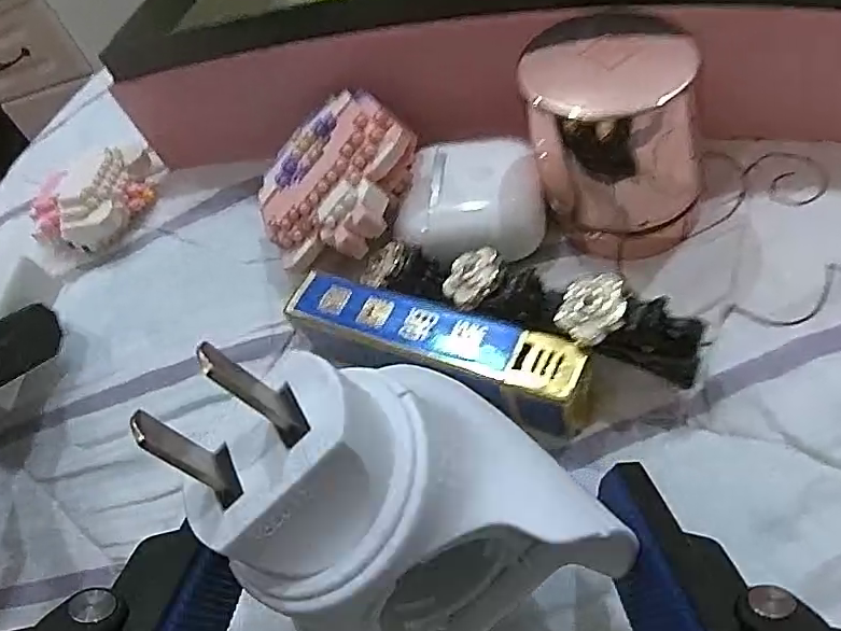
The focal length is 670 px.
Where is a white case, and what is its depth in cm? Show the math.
Location: (470, 211)
Edges: (402, 203), (543, 198)
Apparent span = √((543 - 402)² + (203 - 198)²) = 141 px
Actual span ≈ 3.9 cm
Depth = focal length × actual span / apparent span = 670 × 3.9 / 141 = 18.5 cm
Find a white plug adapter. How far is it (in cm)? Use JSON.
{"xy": [377, 507], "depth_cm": 8.1}
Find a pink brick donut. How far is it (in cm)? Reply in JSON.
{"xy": [335, 173], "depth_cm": 17.7}
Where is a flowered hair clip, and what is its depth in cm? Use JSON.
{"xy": [536, 298], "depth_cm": 15.1}
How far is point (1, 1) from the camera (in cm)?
81.4
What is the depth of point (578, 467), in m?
0.14
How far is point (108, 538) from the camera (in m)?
0.16
